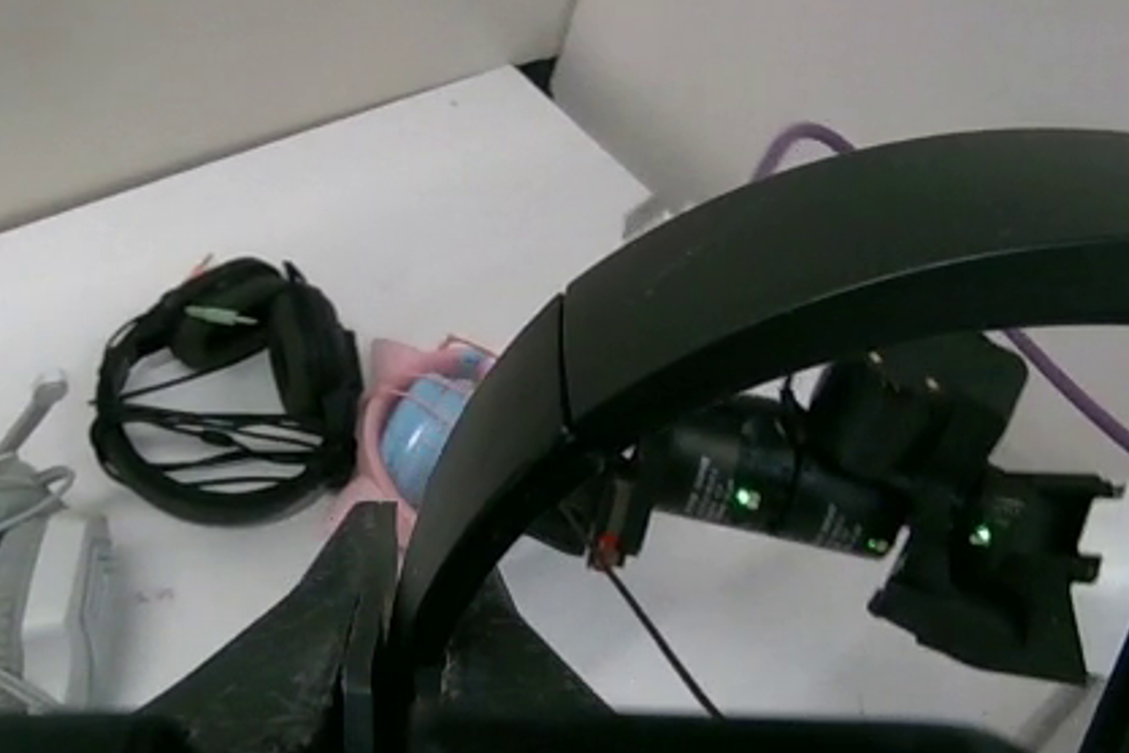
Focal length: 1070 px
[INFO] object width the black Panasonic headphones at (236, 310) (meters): 0.18
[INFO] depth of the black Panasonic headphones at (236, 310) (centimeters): 68
